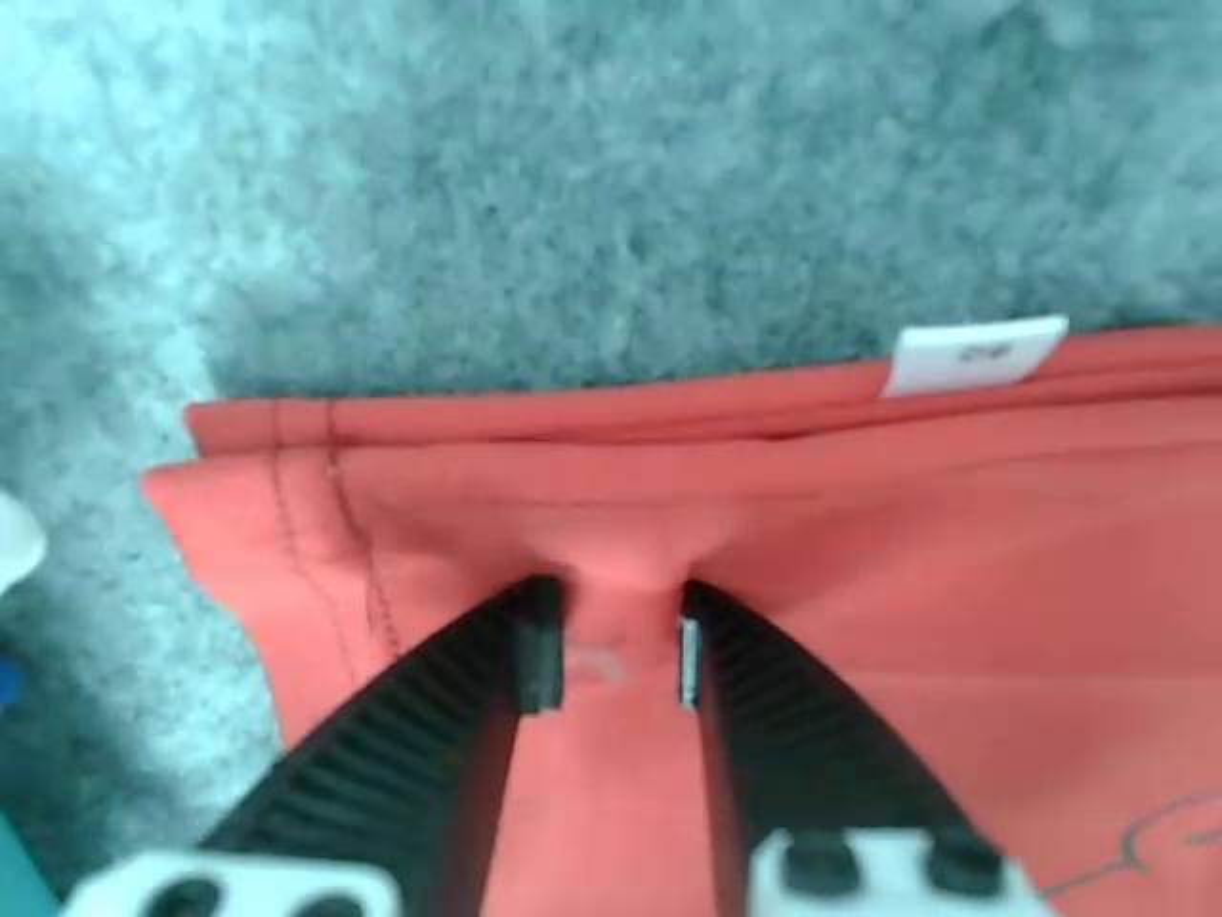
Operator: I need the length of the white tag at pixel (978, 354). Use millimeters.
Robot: 21 millimeters end to end.
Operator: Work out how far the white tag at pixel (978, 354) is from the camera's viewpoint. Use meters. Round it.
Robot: Approximately 0.11 meters.
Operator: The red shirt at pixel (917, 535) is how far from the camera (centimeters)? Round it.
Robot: Looks like 12 centimeters.
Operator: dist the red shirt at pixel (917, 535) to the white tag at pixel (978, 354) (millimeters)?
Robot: roughly 26 millimeters
